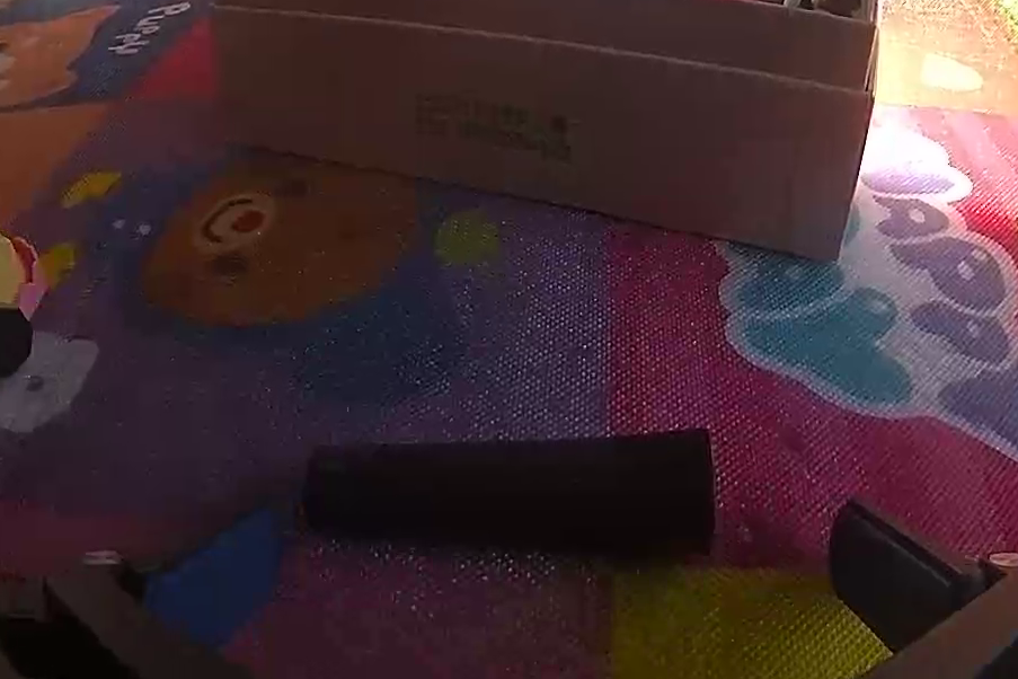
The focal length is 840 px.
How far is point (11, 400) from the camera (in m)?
0.182
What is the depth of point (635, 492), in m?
0.146
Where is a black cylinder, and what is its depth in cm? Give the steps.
Pixel: (509, 488)
Opposite edges: (505, 440), (510, 549)
Size in pixels = sqrt((510 - 505)^2 + (549 - 440)^2) = 109 px
Physical size: about 2.1 cm
Depth = focal length * physical size / size in pixels = 840 * 2.1 / 109 = 16.2 cm
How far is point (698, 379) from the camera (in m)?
0.190
